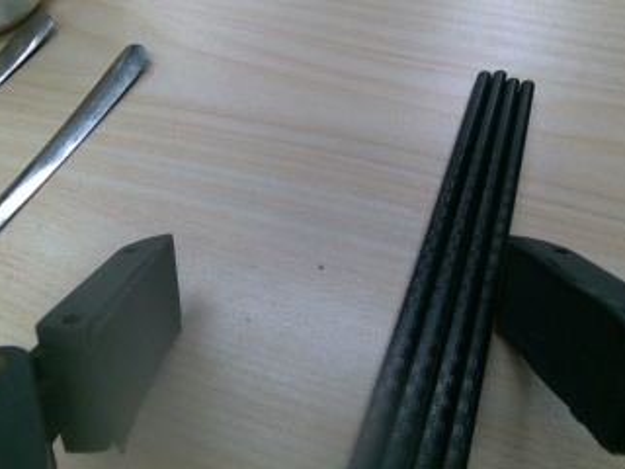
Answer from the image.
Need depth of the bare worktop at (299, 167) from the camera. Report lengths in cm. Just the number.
12.6
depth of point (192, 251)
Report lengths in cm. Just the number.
11.3
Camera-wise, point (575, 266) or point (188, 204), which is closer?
point (575, 266)
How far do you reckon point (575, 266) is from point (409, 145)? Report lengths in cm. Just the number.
6.7
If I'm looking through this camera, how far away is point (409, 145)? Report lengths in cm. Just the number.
13.1
